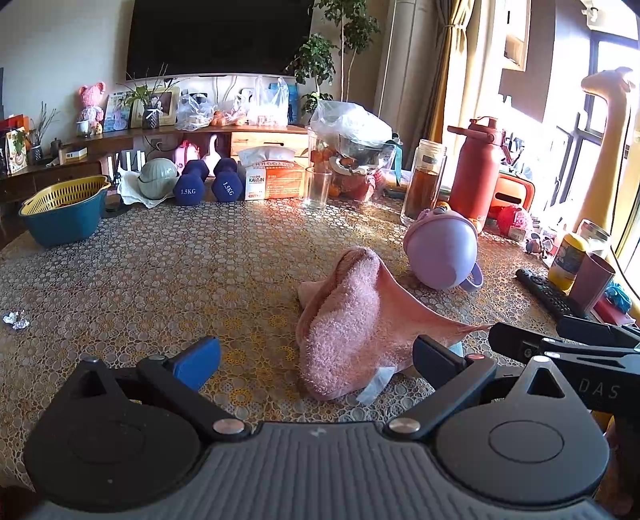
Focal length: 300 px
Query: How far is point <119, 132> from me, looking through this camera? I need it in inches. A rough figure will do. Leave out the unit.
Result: 60
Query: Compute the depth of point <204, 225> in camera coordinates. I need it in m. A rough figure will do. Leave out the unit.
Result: 0.49
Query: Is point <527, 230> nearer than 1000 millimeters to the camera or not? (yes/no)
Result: Yes.
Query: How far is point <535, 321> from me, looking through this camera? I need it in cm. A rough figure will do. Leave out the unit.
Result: 37
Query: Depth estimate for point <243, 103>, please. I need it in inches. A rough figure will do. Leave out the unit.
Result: 66
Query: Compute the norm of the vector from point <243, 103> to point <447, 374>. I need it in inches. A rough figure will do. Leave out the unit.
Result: 78
